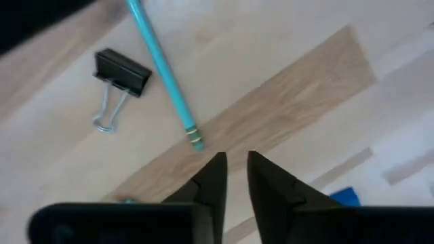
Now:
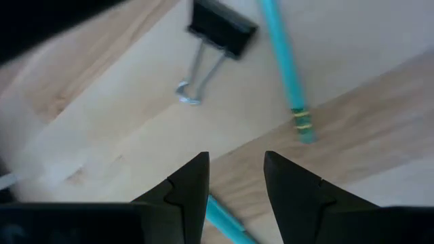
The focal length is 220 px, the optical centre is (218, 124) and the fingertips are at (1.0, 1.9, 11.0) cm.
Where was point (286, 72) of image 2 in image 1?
[177, 104]
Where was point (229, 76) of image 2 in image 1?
[134, 110]
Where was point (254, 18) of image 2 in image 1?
[147, 66]
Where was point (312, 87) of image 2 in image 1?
[197, 112]
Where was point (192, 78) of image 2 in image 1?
[104, 112]
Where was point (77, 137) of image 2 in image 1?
out of view
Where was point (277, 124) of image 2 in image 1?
[177, 140]
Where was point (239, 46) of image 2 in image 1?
[139, 87]
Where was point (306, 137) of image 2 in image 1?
[199, 147]
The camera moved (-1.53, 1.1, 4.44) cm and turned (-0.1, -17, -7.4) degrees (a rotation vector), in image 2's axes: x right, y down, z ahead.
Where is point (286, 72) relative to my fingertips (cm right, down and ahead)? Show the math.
Same point in image 1: (177, 104)
Lens distortion: small
Corrected for the turn = (177, 104) rotated by (0.1, 17, 7.4) degrees = (246, 103)
Shift in x = 246 - 286 = -40 px
Pixels from centre = 246 - 218 = 28 px
Depth = (focal length × move right - pixels from centre × move ahead) / shift = (220 × (-1.53) - 28 × 4.44) / (-40) = (-336.6 - 124.32) / (-40) = -460.92 / (-40) = 11.5 cm
Right of the camera = (x - centre x) × depth / focal length = (286 - 218) × 11.5 / 220 = 3.6 cm
Down from the camera = (y - centre y) × depth / focal length = (72 - 124) × 11.5 / 220 = -2.7 cm
From the fingertips = (right, down, depth) - fingertips = (3.6, -2.7, 11.5) - (1.0, 1.9, 11.0) = (2.6, -4.6, 0.5) cm
Would the fingertips close on that exact spot? no
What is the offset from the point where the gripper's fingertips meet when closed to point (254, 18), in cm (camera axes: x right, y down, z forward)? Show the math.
Same point in image 1: (147, 66)
Lens distortion: small
Corrected for the turn = (147, 66) rotated by (0.1, 17, 7.4) degrees = (222, 64)
Shift in y = 64 - 18 = 46 px
Pixels from centre = 64 - 124 = -60 px
Depth = (focal length × move down - pixels from centre × move ahead) / shift = (220 × 1.1 - (-60) × 4.44) / 46 = (242 - (-266.4)) / 46 = 508.4 / 46 = 11.1 cm
Right of the camera = (x - centre x) × depth / focal length = (254 - 218) × 11.1 / 220 = 1.8 cm
Down from the camera = (y - centre y) × depth / focal length = (18 - 124) × 11.1 / 220 = -5.3 cm
From the fingertips = (right, down, depth) - fingertips = (1.8, -5.3, 11.1) - (1.0, 1.9, 11.0) = (0.8, -7.2, 0.1) cm
Would the fingertips close on that exact spot? no
